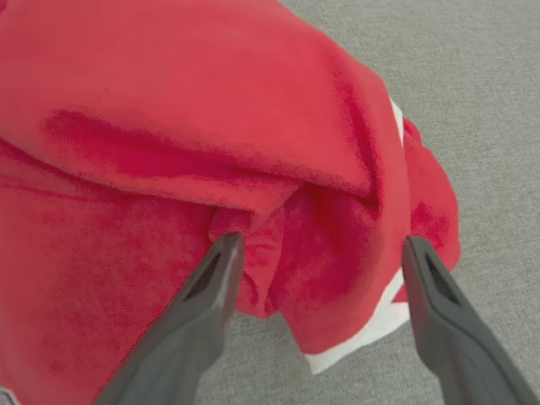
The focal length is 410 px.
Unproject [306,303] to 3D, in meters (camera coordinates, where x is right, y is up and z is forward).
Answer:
(0.012, -0.033, 0.130)

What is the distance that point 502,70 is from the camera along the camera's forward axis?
0.829 feet

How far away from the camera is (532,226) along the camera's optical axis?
20.4cm

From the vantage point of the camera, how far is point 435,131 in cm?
22.4

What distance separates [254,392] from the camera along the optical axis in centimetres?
17.0

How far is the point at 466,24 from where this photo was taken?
0.271m

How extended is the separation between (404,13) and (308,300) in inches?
9.09

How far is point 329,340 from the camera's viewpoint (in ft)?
0.428

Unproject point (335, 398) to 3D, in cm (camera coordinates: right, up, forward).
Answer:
(2.7, -8.4, 16.7)

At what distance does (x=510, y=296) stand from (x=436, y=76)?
139 millimetres

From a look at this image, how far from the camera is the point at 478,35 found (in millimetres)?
267

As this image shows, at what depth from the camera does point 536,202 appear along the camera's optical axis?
8.29 inches

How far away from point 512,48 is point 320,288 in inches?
9.64

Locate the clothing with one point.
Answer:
(146, 97)
